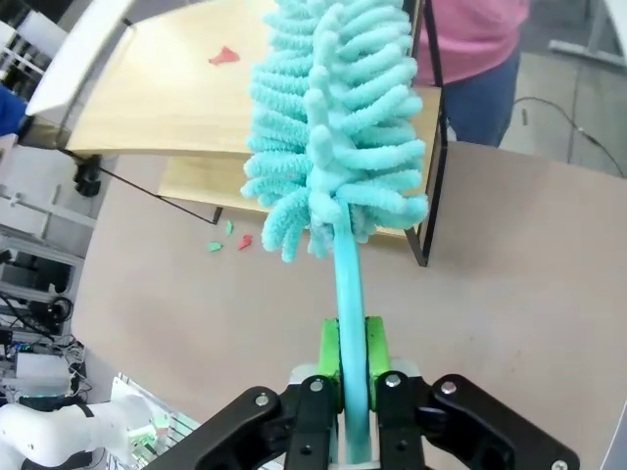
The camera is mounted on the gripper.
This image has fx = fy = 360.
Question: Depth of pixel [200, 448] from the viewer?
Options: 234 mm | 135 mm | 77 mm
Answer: 77 mm

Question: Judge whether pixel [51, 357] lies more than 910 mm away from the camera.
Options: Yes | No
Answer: Yes

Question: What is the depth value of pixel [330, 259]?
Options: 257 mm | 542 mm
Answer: 542 mm

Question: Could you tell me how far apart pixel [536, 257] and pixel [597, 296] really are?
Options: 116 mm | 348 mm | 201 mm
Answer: 116 mm

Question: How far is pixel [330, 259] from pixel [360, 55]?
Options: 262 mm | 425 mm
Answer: 425 mm

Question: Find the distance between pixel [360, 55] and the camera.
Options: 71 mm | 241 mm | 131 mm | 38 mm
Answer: 131 mm

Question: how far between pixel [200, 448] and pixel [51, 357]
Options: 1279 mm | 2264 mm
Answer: 2264 mm

